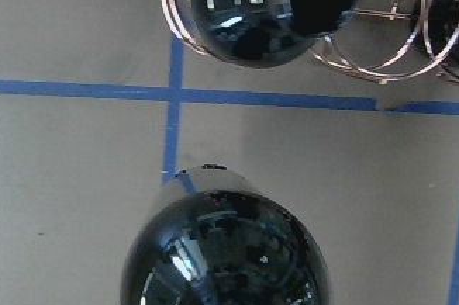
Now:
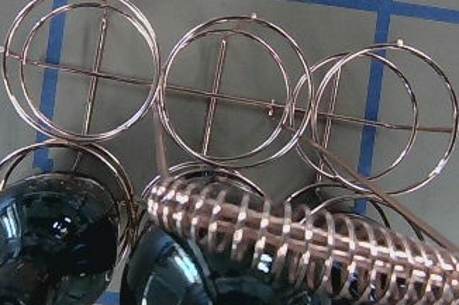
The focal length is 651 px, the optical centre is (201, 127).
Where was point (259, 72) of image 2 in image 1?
out of view
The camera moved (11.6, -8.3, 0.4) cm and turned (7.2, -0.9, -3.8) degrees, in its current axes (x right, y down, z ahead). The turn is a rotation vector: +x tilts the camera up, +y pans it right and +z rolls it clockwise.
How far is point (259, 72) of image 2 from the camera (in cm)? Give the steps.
Same point in image 1: out of view, so can't triangulate
Estimated depth ≈ 47.9 cm
